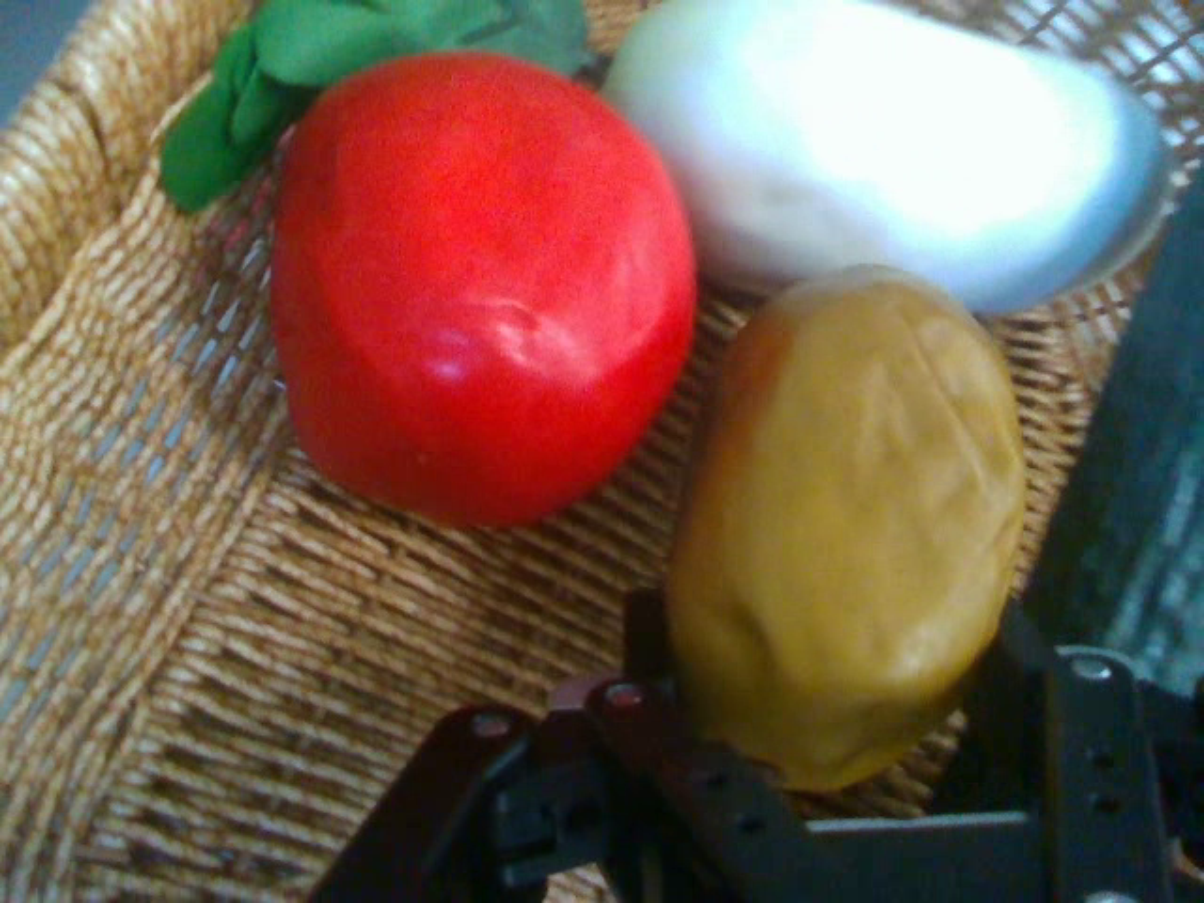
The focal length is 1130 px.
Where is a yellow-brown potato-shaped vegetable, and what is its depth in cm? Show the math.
Location: (845, 525)
Opposite edges: (780, 776), (923, 285)
Apparent span = sqrt((923 - 780)^2 + (776 - 285)^2) = 511 px
True span: about 7.2 cm
Distance from the camera = focal length * true span / apparent span = 1130 * 7.2 / 511 = 15.9 cm
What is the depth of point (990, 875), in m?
0.106
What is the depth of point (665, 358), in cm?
17.8
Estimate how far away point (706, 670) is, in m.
0.152
